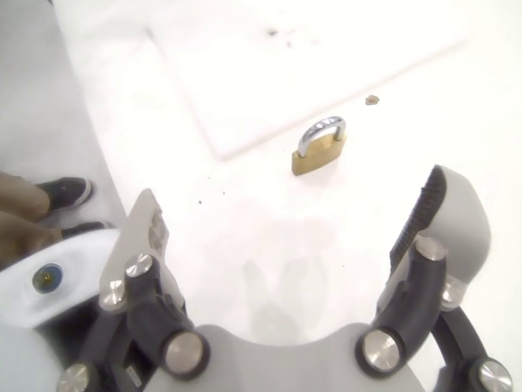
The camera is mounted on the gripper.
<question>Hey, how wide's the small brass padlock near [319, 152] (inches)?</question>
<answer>2.0in.</answer>
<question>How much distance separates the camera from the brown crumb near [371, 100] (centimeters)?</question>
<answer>25.0cm.</answer>
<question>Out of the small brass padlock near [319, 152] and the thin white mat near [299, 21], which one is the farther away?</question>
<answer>The thin white mat.</answer>
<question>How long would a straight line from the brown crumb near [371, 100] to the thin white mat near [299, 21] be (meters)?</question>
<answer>0.125m.</answer>
